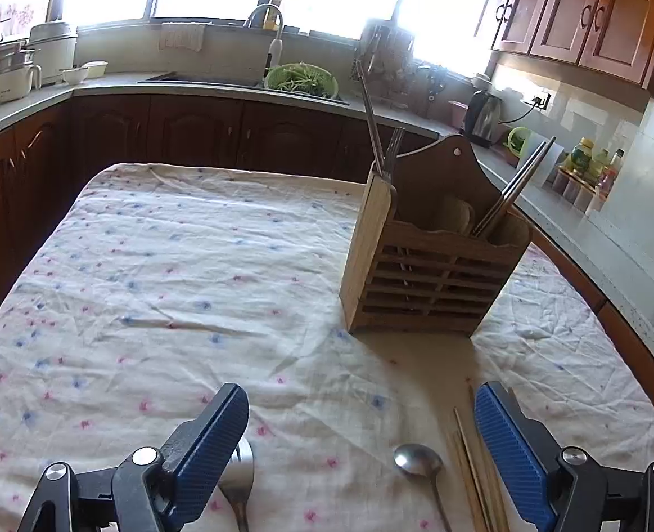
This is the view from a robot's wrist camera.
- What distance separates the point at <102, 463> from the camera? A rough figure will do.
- 16 cm
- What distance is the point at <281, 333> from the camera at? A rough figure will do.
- 29 cm
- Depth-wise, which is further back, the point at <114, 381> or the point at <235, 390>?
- The point at <114, 381>
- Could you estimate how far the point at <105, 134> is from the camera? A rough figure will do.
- 104 cm
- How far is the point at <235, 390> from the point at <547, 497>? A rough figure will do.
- 10 cm
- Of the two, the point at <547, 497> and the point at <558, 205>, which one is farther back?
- The point at <558, 205>
